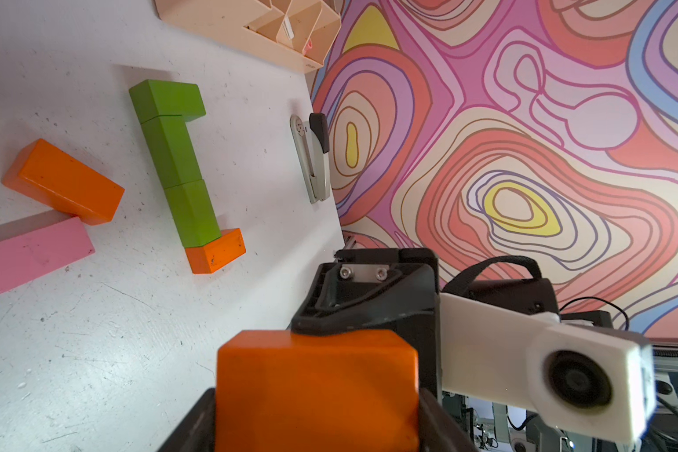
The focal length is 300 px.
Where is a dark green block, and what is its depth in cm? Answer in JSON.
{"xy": [189, 202], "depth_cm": 29.5}
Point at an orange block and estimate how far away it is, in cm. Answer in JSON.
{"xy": [49, 176], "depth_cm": 19.6}
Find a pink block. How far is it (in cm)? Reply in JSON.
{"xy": [10, 262], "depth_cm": 18.7}
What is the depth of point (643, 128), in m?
0.468
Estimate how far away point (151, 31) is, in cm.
30.3
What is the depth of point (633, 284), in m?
0.547
